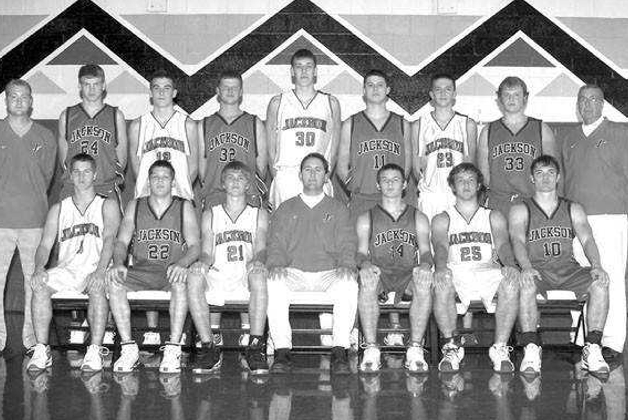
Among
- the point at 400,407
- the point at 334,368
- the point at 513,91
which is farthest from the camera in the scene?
the point at 513,91

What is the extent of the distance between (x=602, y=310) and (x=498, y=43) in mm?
2794

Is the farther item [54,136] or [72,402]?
[54,136]

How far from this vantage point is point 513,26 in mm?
6330

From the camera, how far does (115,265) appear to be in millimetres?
4281

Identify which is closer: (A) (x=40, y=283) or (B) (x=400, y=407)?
(B) (x=400, y=407)

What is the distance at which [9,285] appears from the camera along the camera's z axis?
6.37m

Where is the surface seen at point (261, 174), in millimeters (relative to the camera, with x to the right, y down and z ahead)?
(-339, -230, 5236)

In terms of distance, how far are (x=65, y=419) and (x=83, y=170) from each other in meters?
1.84

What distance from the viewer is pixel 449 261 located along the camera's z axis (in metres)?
4.54

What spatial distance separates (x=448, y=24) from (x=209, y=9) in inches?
74.2

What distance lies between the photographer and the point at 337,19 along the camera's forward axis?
6.32m

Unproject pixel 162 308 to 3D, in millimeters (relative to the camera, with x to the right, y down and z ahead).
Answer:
(-823, 533, 4365)

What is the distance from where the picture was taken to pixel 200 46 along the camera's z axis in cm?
630

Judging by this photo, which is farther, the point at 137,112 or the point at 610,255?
the point at 137,112

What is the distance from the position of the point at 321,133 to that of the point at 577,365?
2.05 meters

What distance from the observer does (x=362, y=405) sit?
335 centimetres

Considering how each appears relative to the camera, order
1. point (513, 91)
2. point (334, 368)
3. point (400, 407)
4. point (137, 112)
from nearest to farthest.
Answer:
1. point (400, 407)
2. point (334, 368)
3. point (513, 91)
4. point (137, 112)

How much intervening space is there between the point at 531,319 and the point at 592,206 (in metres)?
0.97

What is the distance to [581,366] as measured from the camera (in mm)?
4192

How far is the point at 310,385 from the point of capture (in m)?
3.76

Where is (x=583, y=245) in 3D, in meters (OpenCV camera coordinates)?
(1.49, 0.20, 4.45)

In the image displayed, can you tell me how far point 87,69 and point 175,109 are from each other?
2.56 feet
